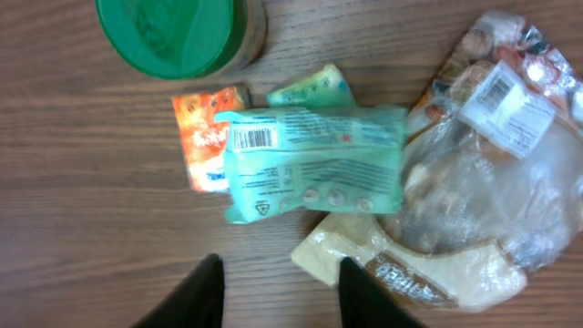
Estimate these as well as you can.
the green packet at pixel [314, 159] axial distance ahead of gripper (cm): 9
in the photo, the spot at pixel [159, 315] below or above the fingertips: below
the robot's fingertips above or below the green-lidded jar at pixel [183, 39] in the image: below
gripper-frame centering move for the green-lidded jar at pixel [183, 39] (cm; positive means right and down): -5, -7
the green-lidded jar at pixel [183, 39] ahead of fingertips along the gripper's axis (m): 0.08
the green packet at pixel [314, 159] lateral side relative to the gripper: right
